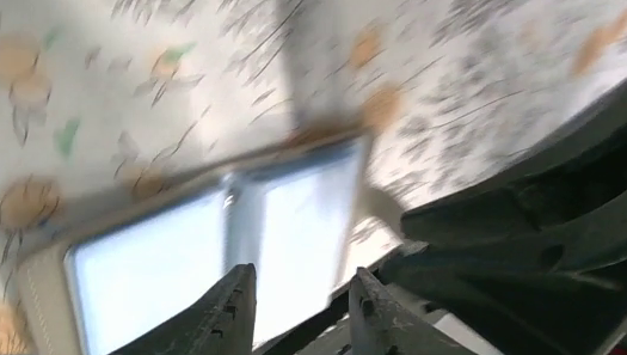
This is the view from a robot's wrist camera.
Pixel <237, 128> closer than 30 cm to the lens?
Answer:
Yes.
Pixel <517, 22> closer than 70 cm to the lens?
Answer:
Yes.
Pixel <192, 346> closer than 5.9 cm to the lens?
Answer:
No.
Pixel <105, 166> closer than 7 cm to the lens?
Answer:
No.
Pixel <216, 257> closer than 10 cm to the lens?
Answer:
No.
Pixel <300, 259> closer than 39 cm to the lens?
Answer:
Yes.
